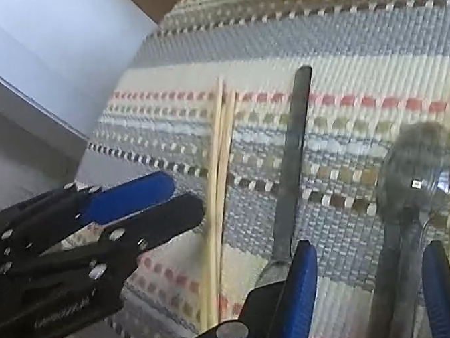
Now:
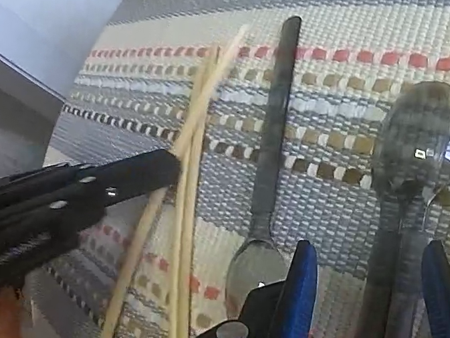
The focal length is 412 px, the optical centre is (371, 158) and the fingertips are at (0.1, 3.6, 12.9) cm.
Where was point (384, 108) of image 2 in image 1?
[386, 146]
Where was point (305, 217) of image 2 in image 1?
[320, 240]
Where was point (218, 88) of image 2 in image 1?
[240, 129]
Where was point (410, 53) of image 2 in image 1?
[407, 98]
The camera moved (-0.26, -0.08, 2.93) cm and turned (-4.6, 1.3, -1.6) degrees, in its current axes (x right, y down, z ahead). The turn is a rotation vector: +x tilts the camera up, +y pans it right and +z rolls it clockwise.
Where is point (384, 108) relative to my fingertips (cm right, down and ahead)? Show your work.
Match in image 1: (386, 146)
Lens distortion: small
With the camera's turn undone = (386, 146) rotated by (4.6, -1.3, 1.6) degrees = (377, 113)
Shift in x = 377 - 384 = -7 px, too small to triangulate
Estimated depth: about 17.1 cm
Right of the camera = (x - centre x) * depth / focal length = (384 - 371) * 17.1 / 412 = 0.5 cm
Down from the camera = (y - centre y) * depth / focal length = (108 - 158) * 17.1 / 412 = -2.1 cm
From the fingertips = (right, down, depth) - fingertips = (0.5, -2.1, 17.1) - (0.1, 3.6, 12.9) = (0.4, -5.7, 4.2) cm
Is that point where the fingertips would close? no
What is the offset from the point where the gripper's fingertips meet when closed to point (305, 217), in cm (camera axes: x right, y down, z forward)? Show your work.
Match in image 1: (320, 240)
Lens distortion: too large to triangulate
Estimated depth: about 16.6 cm
Right of the camera = (x - centre x) * depth / focal length = (305 - 371) * 16.6 / 412 = -2.7 cm
Down from the camera = (y - centre y) * depth / focal length = (217 - 158) * 16.6 / 412 = 2.4 cm
From the fingertips = (right, down, depth) - fingertips = (-2.7, 2.4, 16.6) - (0.1, 3.6, 12.9) = (-2.8, -1.2, 3.7) cm
Is that point where the fingertips would close? no
